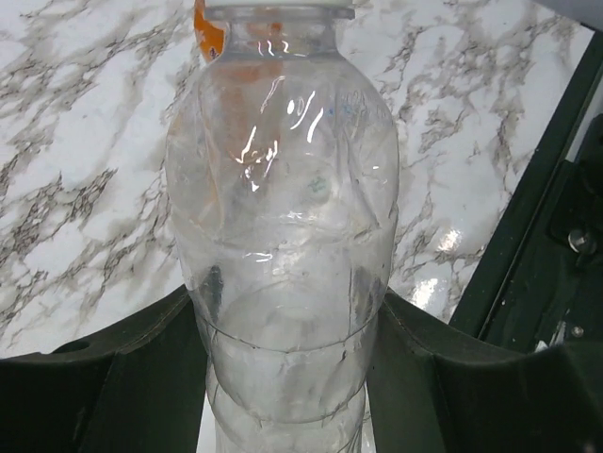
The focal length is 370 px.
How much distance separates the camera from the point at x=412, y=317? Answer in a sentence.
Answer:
Seen from the camera, the point at x=412, y=317 lies at a depth of 9.4 centimetres.
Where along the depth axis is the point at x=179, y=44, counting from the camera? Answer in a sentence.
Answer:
The depth of the point at x=179, y=44 is 46.1 centimetres.
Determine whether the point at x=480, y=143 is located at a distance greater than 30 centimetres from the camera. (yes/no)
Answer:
yes
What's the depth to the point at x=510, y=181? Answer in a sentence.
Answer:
Along the camera's viewing axis, the point at x=510, y=181 is 42.7 centimetres out.
